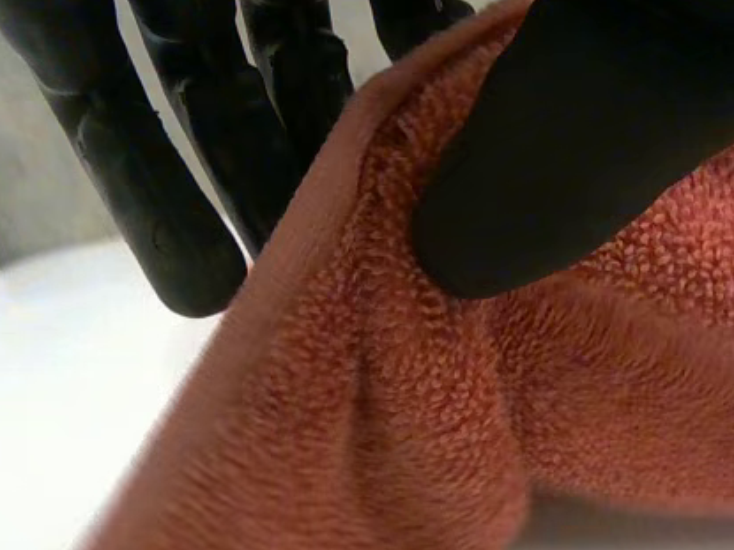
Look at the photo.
**What depth does the camera see the point at [27, 361] at?
[1] 219.1 cm [2] 39.1 cm [3] 123.3 cm [4] 69.4 cm**
2

**What's the camera depth reading for the point at [110, 229]?
[1] 192.8 cm [2] 111.6 cm [3] 64.6 cm [4] 37.4 cm**
3

**How far away from the viewer does the point at [32, 483] sit?
[1] 44.2 cm [2] 74.4 cm [3] 26.3 cm**
3

**Which sits further from the lens, the point at [126, 285] or the point at [80, 237]?
[1] the point at [80, 237] [2] the point at [126, 285]**
1

**Can you tell me whether the point at [75, 441] or the point at [11, 140] is closer to the camera?
[1] the point at [11, 140] [2] the point at [75, 441]**
2

